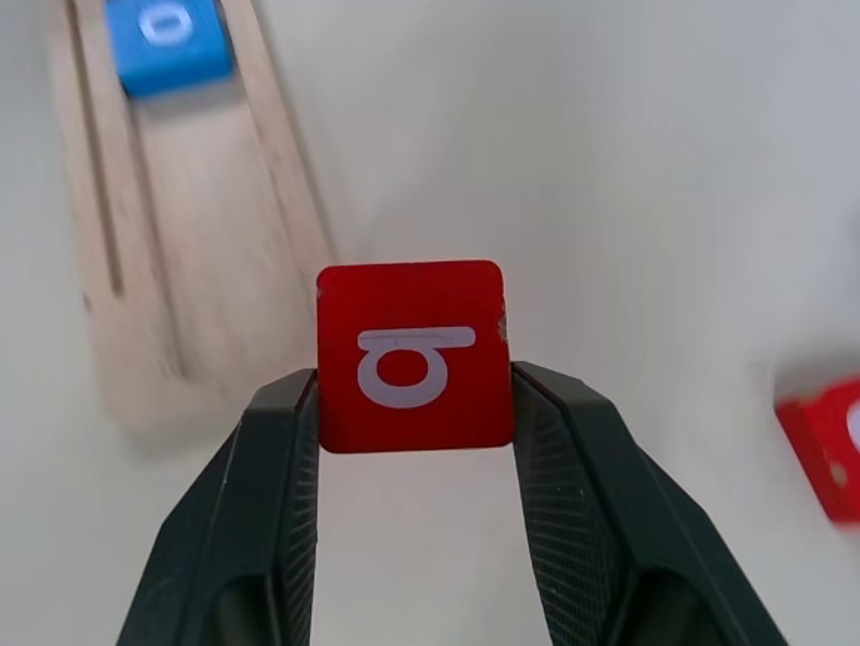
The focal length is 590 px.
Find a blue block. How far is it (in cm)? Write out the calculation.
Position in the image: (170, 42)
Edges: (113, 48), (221, 23)
Apparent size = √((221 - 113)² + (48 - 23)²) = 111 px
Actual size ≈ 3.2 cm
Depth = focal length · actual size / apparent size = 590 · 3.2 / 111 = 17.0 cm
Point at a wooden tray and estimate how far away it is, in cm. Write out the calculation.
Position in the image: (206, 248)
Edges: (73, 208), (306, 175)
Apparent size = √((306 - 73)² + (208 - 175)²) = 235 px
Actual size ≈ 6.7 cm
Depth = focal length · actual size / apparent size = 590 · 6.7 / 235 = 16.8 cm
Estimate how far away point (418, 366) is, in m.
0.10
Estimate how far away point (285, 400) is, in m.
0.08
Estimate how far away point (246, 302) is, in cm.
16.0
